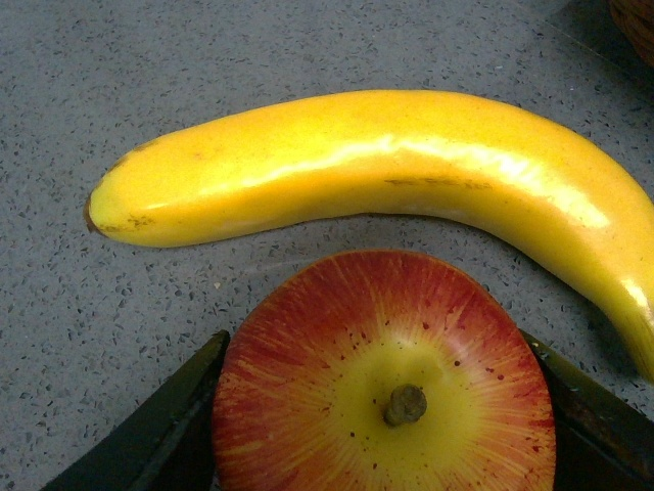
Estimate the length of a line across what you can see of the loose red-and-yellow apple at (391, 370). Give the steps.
Actual size ≈ 5.7 cm
Edges: (222, 370), (541, 370)
Apparent size = 541 − 222 = 319 px
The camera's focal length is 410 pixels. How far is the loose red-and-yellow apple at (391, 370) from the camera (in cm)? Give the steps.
Distance = focal length × actual size ÷ apparent size = 410 × 5.7 ÷ 319 = 7.3 cm
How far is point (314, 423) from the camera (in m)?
0.07
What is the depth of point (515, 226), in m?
0.13
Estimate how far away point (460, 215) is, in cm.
13.7
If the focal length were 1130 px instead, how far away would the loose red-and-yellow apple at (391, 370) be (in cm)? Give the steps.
Distance = focal length × actual size ÷ apparent size = 1130 × 5.7 ÷ 319 = 20.2 cm
